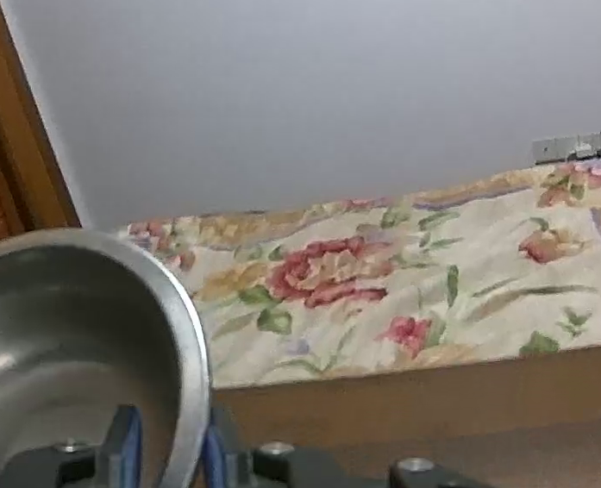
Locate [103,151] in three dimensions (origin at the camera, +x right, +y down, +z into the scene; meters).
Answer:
(-0.714, -0.347, 2.241)

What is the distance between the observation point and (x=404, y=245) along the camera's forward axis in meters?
1.216

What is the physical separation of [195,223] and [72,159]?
3.295 feet

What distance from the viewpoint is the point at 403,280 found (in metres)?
1.094

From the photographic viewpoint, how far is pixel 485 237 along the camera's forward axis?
115.2cm

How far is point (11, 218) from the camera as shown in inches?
52.88

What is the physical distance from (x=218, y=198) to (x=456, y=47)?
975 millimetres

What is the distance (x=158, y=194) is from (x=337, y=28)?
0.884 meters

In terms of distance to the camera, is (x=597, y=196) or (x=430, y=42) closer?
(x=597, y=196)

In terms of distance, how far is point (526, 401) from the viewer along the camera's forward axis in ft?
1.185

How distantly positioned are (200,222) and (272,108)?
67.8 cm

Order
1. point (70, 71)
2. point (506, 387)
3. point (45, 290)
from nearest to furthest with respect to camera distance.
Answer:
1. point (45, 290)
2. point (506, 387)
3. point (70, 71)

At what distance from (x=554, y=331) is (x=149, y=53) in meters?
1.669

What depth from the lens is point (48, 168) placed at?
2.154 meters

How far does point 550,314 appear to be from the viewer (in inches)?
34.84

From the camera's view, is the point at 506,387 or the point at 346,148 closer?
the point at 506,387

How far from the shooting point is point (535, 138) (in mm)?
1941

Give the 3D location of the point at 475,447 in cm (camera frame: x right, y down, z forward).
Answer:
(10.3, 11.2, 33.9)

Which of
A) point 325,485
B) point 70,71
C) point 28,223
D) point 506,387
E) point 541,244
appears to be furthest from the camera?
point 70,71

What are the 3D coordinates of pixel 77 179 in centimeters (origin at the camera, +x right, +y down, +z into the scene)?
(-84.3, -25.1, 230.7)

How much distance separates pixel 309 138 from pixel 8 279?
195.0cm

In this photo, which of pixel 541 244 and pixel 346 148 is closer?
pixel 541 244

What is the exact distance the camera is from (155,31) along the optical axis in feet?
6.619
